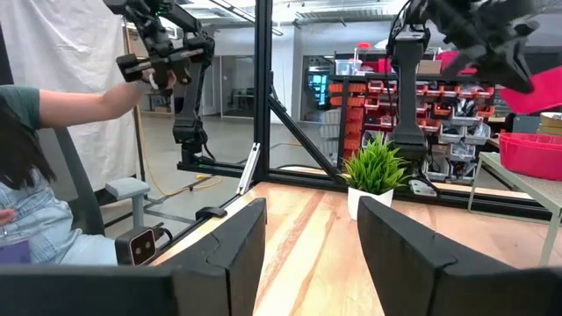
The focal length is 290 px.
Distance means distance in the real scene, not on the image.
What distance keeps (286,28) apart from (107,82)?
3.144 meters

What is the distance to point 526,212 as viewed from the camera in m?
0.601

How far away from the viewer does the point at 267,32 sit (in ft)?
2.352

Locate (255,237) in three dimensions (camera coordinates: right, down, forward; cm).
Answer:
(-0.8, 2.3, 8.2)

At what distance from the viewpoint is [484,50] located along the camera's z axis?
39.4 cm

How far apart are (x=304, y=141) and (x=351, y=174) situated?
216 mm

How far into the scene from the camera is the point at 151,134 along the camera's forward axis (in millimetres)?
4096

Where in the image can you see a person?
(35, 176)

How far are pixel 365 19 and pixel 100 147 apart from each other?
4082 millimetres

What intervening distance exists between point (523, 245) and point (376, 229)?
573mm

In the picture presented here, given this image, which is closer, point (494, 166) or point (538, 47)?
point (494, 166)

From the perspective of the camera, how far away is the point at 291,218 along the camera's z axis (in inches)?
22.99

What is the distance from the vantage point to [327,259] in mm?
445

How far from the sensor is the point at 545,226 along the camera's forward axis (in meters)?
0.562

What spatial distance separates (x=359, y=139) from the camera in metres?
2.724

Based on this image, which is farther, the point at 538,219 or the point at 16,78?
the point at 16,78

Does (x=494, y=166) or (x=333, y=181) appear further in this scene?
(x=333, y=181)

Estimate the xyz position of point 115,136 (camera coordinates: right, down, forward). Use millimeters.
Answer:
(-1534, -198, 2602)
